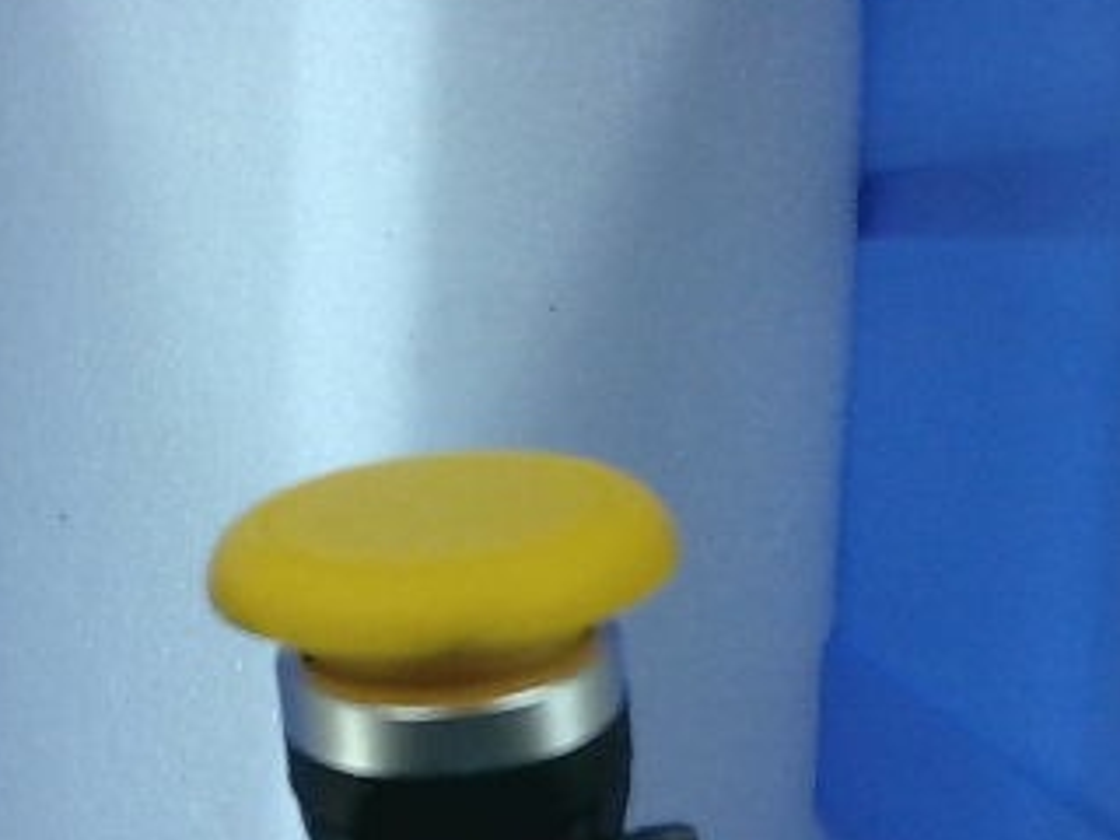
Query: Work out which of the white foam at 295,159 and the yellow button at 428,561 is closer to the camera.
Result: yellow button
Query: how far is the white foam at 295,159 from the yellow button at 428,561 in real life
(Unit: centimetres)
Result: 15.8
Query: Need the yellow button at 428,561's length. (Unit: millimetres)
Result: 42
